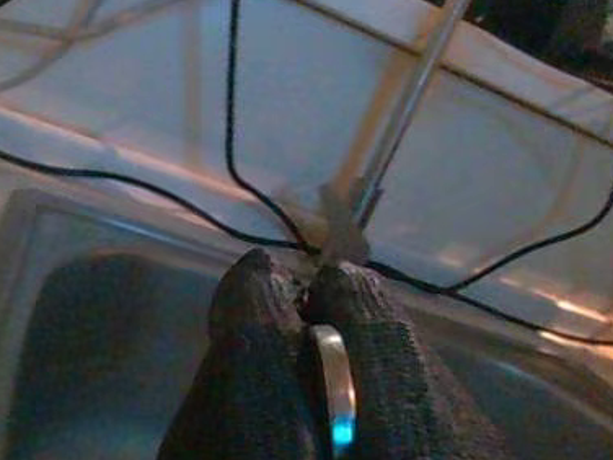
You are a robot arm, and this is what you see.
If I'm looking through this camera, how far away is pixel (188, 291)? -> 489 millimetres.
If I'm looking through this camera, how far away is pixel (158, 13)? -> 501 millimetres.
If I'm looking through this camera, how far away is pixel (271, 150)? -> 566 millimetres.
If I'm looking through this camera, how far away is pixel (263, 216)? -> 579 millimetres.
